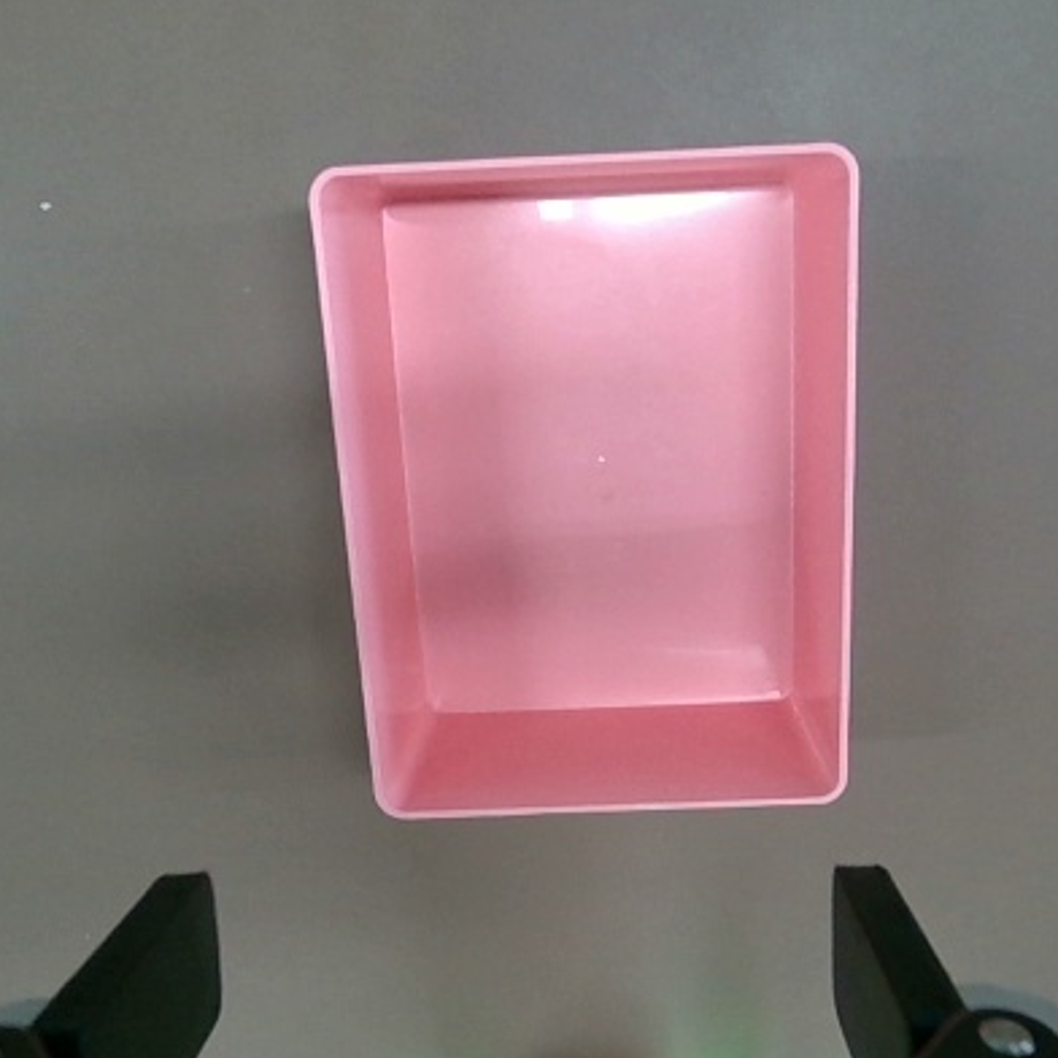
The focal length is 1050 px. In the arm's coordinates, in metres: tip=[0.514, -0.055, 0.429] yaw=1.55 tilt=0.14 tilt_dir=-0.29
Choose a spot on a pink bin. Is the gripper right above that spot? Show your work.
Pink bin: pixel (589, 479)
Going straight down, the gripper lands at: (595, 421)
Error right in the picture ≈ -0.004 m
Error up in the picture ≈ -0.033 m
Picture right, in the arm's axes = (cos(yaw), sin(yaw)) = (cos(1.55), sin(1.55)) = (0.021, 1.000)
Picture up, in the arm's axes = (-sin(yaw), cos(yaw)) = (-1.000, 0.021)
Move = error right × picture right + error up × picture up = -0.004 × (0.021, 1.000) + (-0.033) × (-1.000, 0.021) = (0.033, -0.005) m
Target = tip + move = (0.514, -0.055) + (0.033, -0.005) = (0.547, -0.060) m
Distance to move = √(0.033² + (-0.005)²) = 0.033 m
Lined up (within 0.02 m)? 0.033 ≥ 0.02, so no
